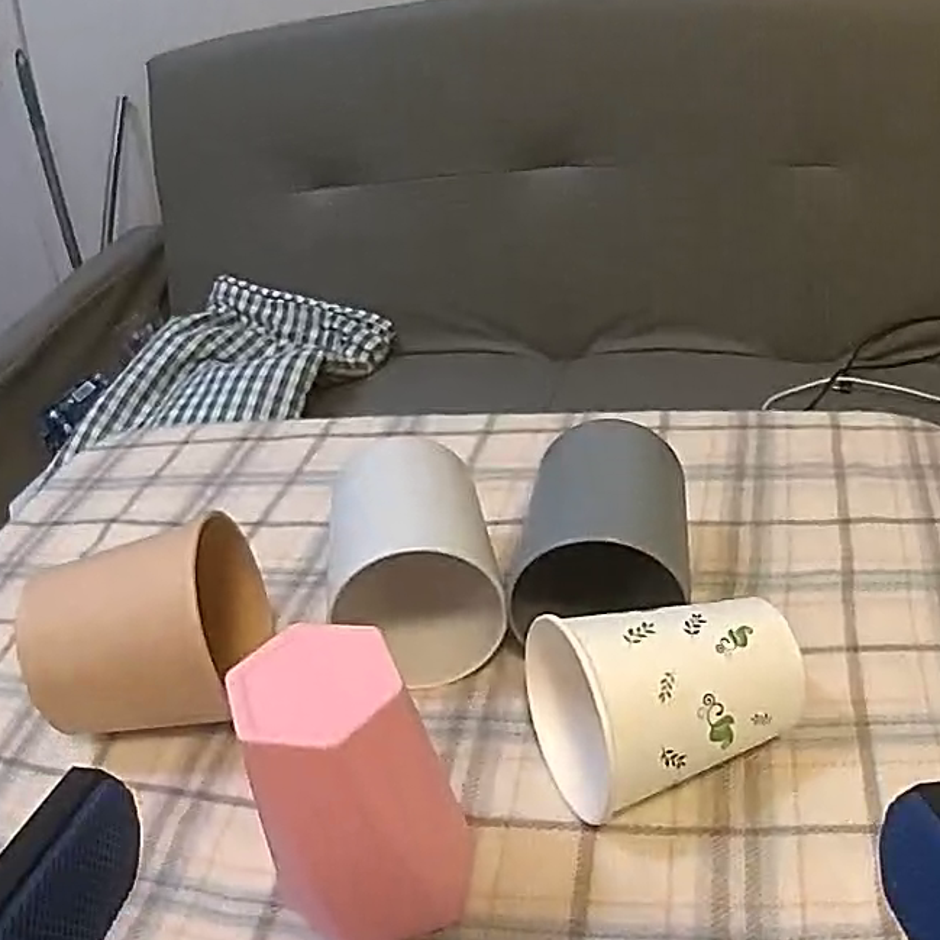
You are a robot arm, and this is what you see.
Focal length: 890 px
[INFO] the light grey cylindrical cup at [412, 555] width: 7cm
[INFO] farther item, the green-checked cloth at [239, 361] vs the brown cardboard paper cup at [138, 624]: the green-checked cloth
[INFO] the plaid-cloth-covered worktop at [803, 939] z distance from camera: 25cm
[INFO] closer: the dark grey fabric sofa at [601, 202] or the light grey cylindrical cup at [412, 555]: the light grey cylindrical cup
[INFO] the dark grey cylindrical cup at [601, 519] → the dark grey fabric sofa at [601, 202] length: 78cm
